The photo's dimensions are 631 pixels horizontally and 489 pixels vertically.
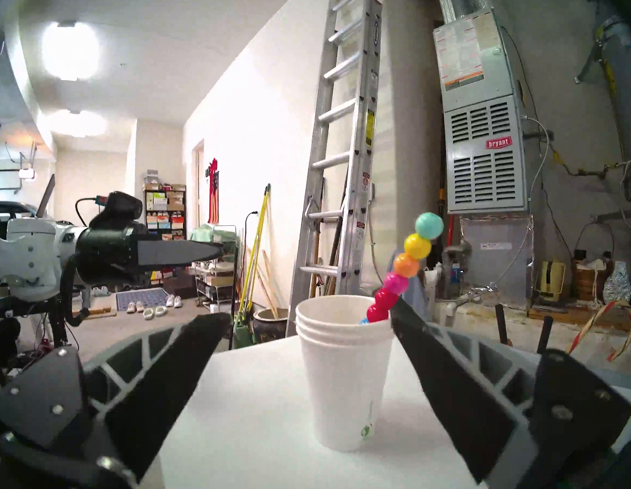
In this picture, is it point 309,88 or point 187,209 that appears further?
point 187,209

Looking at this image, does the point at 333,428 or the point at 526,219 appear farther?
the point at 526,219

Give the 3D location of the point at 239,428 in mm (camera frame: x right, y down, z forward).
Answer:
(-75, 183, 240)

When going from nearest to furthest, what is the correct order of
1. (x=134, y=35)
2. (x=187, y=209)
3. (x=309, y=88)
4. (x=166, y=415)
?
(x=166, y=415) < (x=309, y=88) < (x=134, y=35) < (x=187, y=209)

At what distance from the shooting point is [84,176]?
5555mm

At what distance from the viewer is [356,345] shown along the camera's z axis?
190 millimetres

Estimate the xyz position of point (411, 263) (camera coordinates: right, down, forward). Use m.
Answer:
(0.067, 0.013, 0.182)

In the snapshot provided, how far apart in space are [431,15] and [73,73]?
4.373m

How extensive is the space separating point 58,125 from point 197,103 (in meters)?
3.174

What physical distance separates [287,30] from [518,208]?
246.2cm

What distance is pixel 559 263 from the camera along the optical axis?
1080mm

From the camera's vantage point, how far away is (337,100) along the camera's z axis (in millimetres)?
1727

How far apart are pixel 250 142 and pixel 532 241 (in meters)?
2.662

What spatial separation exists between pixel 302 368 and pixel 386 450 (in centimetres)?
17.1

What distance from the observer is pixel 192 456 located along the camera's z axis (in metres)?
0.197

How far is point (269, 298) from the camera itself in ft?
8.472

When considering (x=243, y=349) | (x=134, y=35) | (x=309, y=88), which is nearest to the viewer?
(x=243, y=349)

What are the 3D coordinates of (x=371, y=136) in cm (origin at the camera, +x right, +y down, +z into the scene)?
(29.1, -56.3, 134.4)

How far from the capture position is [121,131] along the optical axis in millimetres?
5035

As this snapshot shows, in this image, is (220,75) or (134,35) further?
(220,75)

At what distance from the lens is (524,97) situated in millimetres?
1113

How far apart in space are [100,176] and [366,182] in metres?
7.283

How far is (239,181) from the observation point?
3060 millimetres
